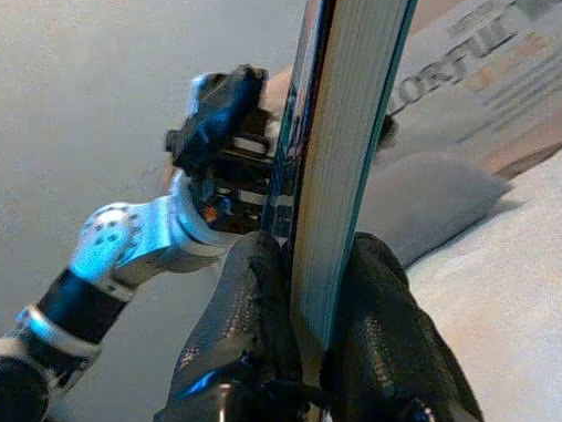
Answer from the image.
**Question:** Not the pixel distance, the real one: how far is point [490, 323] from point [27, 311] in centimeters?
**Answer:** 50.6 cm

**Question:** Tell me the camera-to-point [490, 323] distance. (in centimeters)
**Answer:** 55.1 cm

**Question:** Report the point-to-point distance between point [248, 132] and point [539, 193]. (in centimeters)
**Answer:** 75.2 cm

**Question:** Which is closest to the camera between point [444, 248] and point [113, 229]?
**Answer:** point [113, 229]

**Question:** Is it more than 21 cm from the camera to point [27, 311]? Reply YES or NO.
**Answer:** YES

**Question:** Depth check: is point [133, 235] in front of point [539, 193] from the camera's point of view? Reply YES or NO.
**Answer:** YES

